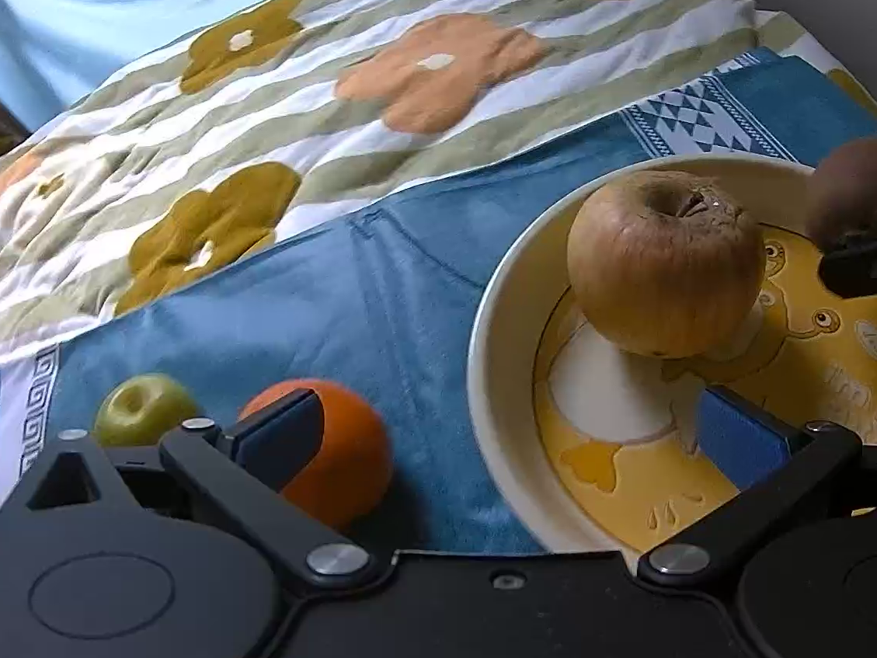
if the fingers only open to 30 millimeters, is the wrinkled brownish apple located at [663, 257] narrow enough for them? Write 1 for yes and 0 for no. 0
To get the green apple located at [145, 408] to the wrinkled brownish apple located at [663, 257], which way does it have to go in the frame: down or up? up
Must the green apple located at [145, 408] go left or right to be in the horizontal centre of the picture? right
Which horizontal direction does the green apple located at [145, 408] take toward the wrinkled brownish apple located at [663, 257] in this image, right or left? right
